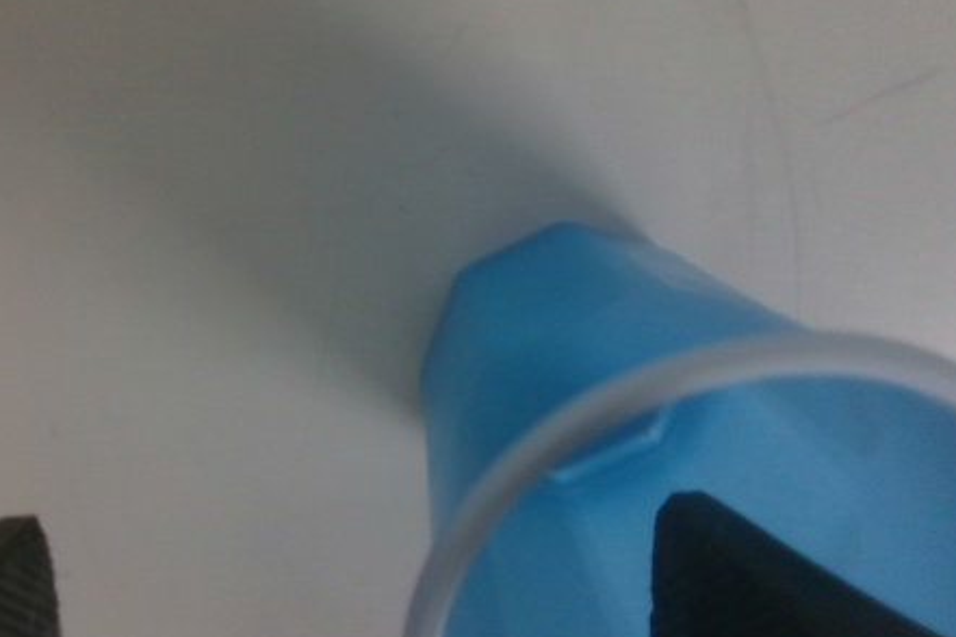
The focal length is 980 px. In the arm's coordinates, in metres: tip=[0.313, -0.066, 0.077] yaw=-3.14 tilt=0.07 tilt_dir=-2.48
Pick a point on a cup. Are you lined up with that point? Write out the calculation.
Cup: at (677, 410)
Spot straight below the gripper: (338, 390)
Gap right in the picture ≈ 0.061 m
Gap up in the picture ≈ -0.006 m
Picture right, in the arm's axes = (cos(yaw), sin(yaw)) = (cos(-3.14), sin(-3.14)) = (-1.000, -0.002)
Picture up, in the arm's axes = (-sin(yaw), cos(yaw)) = (0.002, -1.000)
Move = gap right × picture right + gap up × picture up = 0.061 × (-1.000, -0.002) + (-0.006) × (0.002, -1.000) = (-0.061, 0.006) m
New position = tip + move = (0.313, -0.066) + (-0.061, 0.006) = (0.252, -0.060) m
Distance to move = √((-0.061)² + 0.006²) = 0.061 m
Lined up (within 0.02 m)? 0.061 ≥ 0.02, so no
